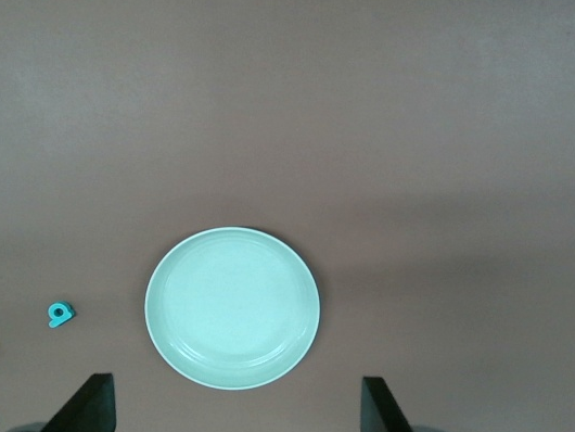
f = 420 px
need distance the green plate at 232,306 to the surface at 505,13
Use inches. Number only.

17.0

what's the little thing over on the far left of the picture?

it's a small teal piece with a rounded loop and a hole in it, a bit like a letter.

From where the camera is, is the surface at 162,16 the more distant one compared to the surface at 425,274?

No

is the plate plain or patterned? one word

plain

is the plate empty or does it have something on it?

the plate is empty.

